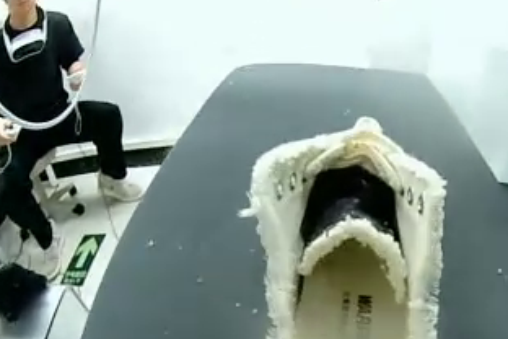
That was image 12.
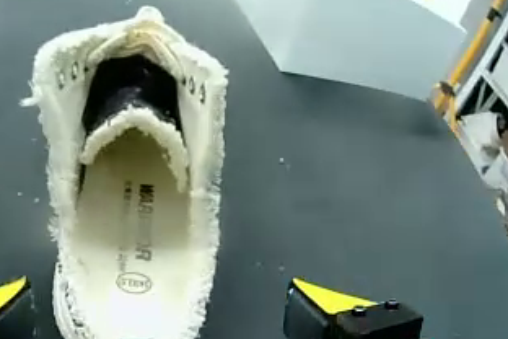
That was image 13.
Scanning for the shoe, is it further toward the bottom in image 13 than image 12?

No.

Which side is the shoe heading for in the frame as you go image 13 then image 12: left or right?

Right.

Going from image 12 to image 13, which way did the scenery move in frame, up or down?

Up.

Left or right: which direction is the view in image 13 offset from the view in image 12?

Right.

